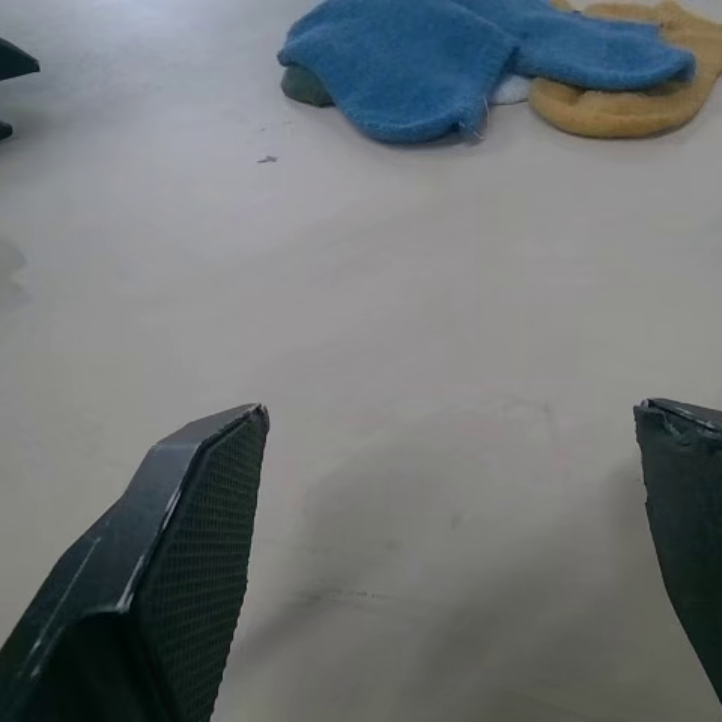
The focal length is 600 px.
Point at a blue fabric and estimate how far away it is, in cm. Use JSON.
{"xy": [411, 68], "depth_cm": 26.1}
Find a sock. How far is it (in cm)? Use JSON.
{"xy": [578, 112], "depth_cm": 24.1}
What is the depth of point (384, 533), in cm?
12.8
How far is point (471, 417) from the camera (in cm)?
14.8
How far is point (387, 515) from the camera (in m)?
0.131
